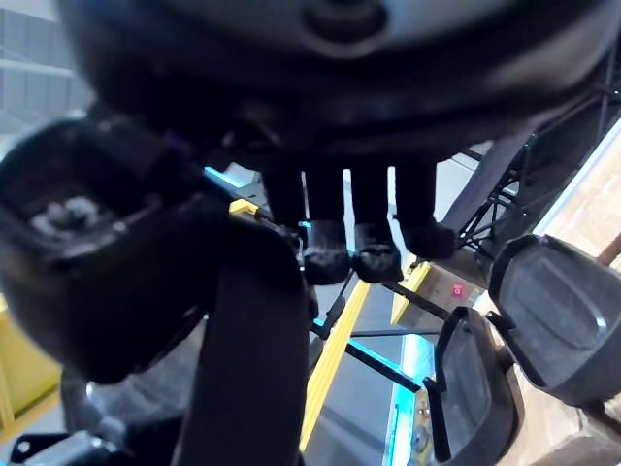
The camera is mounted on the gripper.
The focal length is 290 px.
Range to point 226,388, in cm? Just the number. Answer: 6.1
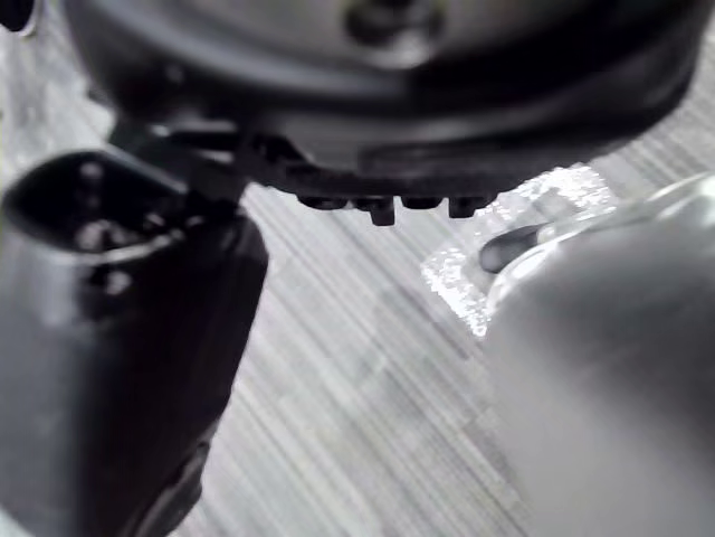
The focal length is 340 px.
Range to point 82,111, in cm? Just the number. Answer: 73.2
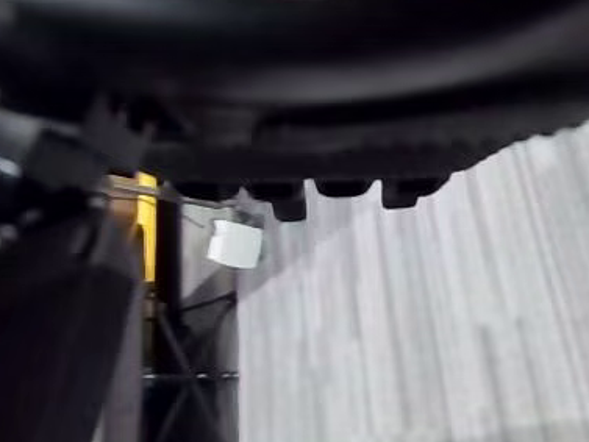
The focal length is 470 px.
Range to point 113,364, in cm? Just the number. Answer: 7.6
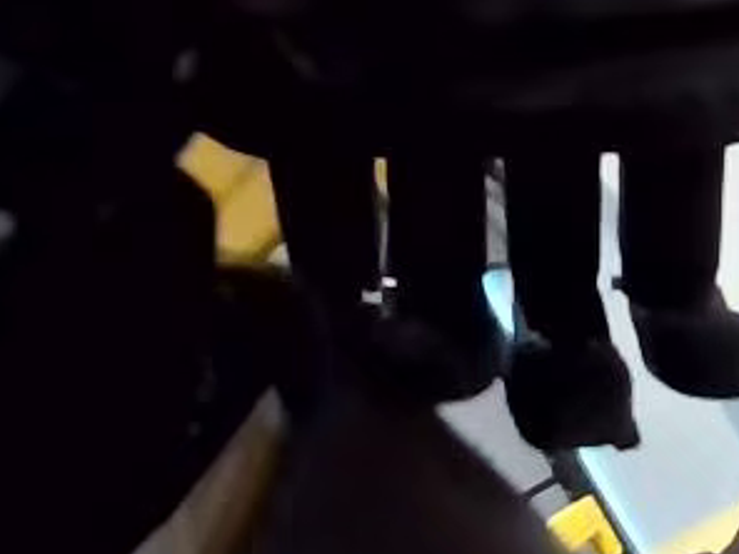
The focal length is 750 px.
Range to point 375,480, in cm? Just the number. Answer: 8.3
